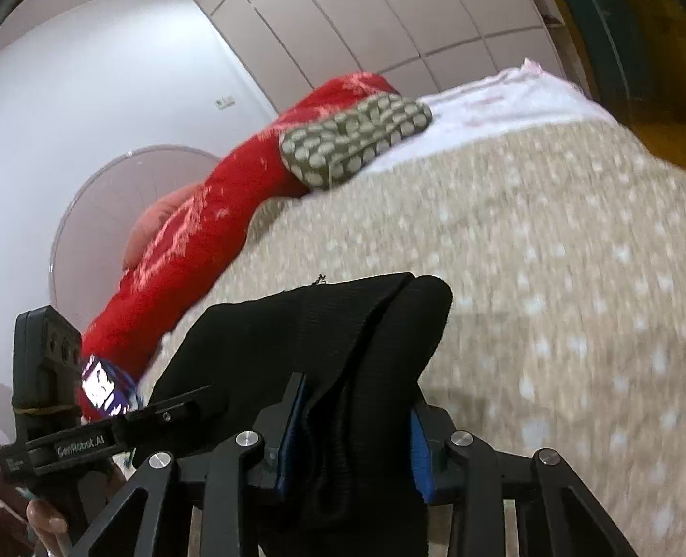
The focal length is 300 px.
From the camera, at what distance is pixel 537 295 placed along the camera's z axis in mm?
188

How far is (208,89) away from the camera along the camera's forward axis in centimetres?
171.9

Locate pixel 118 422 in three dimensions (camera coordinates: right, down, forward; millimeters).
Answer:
(-110, 66, 101)

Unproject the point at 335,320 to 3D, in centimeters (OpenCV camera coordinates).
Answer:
(-0.3, 1.7, 12.4)

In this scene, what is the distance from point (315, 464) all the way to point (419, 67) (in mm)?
2114

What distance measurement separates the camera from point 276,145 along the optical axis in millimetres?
747

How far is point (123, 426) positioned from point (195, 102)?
2.23 metres

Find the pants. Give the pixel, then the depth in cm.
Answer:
(325,344), 11.9 cm

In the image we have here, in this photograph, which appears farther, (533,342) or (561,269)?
(561,269)

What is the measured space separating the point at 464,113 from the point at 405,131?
0.574 feet

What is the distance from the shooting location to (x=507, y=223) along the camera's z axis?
26.6 centimetres

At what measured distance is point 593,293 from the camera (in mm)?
156

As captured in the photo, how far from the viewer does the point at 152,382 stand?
16.96 inches

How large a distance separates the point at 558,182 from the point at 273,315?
326 mm

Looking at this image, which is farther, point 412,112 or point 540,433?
point 412,112

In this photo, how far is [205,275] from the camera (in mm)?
606

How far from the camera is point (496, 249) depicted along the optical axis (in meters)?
0.25

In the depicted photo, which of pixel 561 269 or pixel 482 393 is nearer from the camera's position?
pixel 482 393
